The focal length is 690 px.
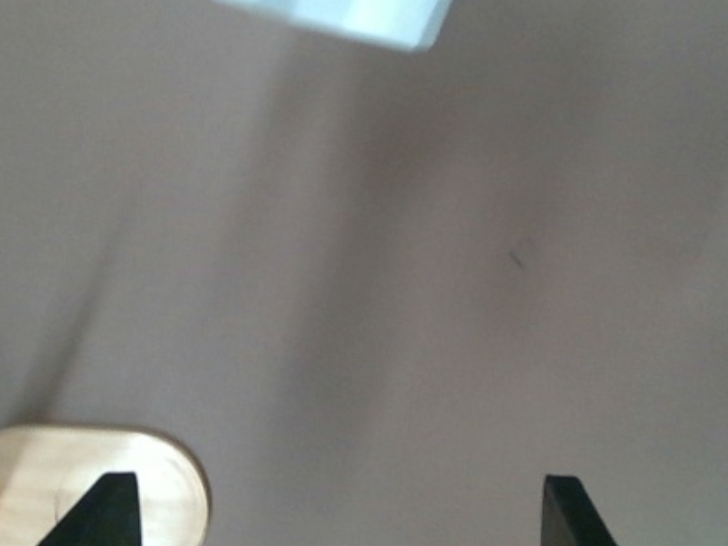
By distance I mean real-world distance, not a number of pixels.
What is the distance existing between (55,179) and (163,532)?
31.7cm

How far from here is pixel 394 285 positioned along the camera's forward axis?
0.617 meters

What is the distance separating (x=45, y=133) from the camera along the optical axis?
0.586 m

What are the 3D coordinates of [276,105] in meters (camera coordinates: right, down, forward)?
(-0.077, -0.148, 0.602)

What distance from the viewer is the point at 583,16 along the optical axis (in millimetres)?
622

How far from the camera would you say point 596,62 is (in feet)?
2.049

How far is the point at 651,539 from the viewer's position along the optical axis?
0.649 m

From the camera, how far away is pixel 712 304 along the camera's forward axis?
0.645m

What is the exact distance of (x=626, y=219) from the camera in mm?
634

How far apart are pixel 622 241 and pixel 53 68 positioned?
20.86 inches

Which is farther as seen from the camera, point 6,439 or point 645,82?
point 645,82

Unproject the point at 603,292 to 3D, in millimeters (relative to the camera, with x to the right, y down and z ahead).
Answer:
(224, 18, 635)

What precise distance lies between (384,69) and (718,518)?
1.748ft

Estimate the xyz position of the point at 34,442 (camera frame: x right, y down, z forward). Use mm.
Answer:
(-278, 143, 585)

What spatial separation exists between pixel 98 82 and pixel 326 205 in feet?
0.727

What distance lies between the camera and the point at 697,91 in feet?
2.080

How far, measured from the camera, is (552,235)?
0.628m

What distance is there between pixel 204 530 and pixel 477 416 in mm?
262

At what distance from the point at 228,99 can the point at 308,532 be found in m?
0.391
